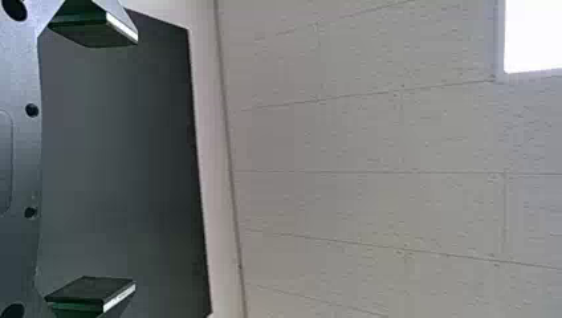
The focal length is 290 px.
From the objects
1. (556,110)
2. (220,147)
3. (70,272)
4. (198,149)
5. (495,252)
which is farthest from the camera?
(220,147)

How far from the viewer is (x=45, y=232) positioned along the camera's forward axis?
28.03 inches

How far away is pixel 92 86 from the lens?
0.802m

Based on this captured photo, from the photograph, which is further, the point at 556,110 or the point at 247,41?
the point at 247,41

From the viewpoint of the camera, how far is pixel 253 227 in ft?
4.598

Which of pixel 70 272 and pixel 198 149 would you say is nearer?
pixel 70 272

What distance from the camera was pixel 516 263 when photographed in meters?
0.921

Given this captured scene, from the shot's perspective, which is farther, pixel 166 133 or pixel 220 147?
pixel 220 147

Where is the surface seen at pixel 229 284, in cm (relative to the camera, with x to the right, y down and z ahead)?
(-24.5, 60.7, 140.2)

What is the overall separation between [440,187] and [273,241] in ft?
2.471

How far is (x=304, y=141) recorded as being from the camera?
3.971ft

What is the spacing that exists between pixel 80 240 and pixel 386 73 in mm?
1103

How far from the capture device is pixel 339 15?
1.069 metres

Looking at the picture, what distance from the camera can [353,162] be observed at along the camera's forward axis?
112.6 cm

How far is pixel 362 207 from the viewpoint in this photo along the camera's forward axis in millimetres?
1135

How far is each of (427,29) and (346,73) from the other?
296 millimetres

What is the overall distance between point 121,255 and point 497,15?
136.9cm

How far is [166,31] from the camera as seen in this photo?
1023 millimetres

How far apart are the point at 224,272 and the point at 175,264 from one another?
0.351 m

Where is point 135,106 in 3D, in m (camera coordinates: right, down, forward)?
(-0.466, -0.176, 0.921)

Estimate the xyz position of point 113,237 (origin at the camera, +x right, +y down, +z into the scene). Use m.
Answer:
(-0.507, 0.235, 0.866)

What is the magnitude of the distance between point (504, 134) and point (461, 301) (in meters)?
0.600

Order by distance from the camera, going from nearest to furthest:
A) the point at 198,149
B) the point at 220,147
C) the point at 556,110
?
the point at 556,110, the point at 198,149, the point at 220,147
